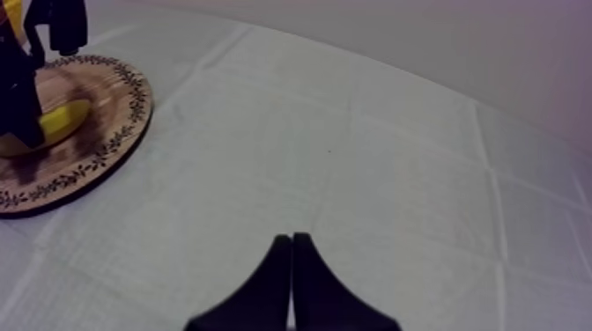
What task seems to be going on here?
Another black gripper seems to be picking up or putting down a yellow item at the left.
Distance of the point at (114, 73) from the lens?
approximately 40.6 centimetres
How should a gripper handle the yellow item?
Hold it gently around its middle, without squeezing hard, in case it is soft.
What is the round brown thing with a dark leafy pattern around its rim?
It looks like a decorated wooden board or plate.
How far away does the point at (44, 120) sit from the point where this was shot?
approximately 27.8 centimetres
